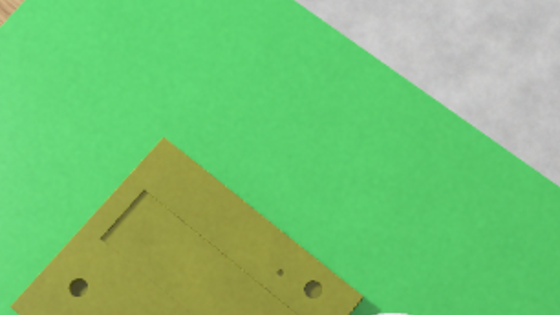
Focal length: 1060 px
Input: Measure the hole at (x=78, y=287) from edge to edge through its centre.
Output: approximately 0.6 in
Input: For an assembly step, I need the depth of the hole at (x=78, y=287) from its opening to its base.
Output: approximately 0.4 in
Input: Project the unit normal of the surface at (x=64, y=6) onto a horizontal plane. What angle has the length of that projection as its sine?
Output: approximately 0 deg
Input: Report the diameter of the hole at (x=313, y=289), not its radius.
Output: approximately 0.6 in
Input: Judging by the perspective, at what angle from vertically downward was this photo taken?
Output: approximately 18 deg
